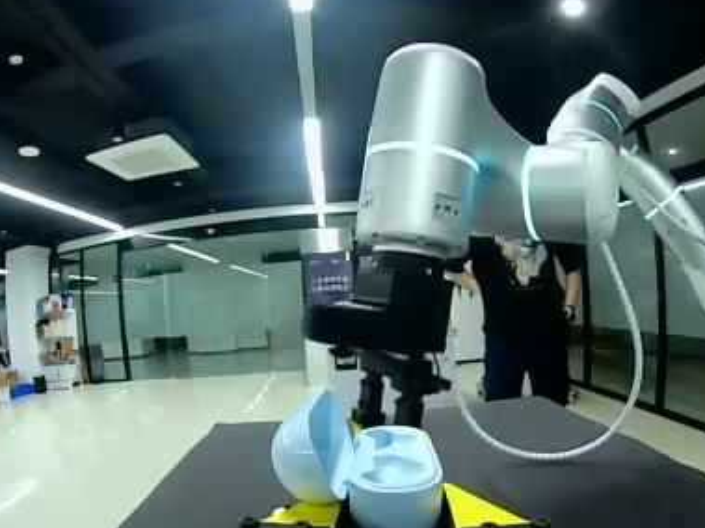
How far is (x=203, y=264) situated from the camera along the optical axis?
5.215 m

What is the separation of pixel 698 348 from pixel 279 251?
189.67 inches

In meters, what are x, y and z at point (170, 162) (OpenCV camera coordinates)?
(-1.801, -1.060, 3.505)

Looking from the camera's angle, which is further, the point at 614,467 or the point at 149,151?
the point at 149,151

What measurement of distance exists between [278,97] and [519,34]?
1.991 meters

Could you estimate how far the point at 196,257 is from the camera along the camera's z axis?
522.8 cm

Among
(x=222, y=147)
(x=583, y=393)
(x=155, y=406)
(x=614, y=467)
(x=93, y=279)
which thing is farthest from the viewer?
(x=93, y=279)

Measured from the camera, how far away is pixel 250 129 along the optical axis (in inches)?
143.31

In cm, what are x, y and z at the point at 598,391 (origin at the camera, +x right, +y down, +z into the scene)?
(218.4, 107.0, 286.2)

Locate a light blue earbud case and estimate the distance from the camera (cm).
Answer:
(402, 488), 8.7 cm

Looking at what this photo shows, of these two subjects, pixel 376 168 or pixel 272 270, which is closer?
pixel 376 168

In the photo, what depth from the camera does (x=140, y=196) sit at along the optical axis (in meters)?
4.649

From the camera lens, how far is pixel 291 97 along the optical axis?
10.529 ft

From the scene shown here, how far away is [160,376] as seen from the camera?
482.0cm

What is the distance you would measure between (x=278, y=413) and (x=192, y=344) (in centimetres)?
253.1

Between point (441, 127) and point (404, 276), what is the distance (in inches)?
4.77

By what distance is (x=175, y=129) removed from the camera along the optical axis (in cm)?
316.5

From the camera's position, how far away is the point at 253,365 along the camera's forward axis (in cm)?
492.3
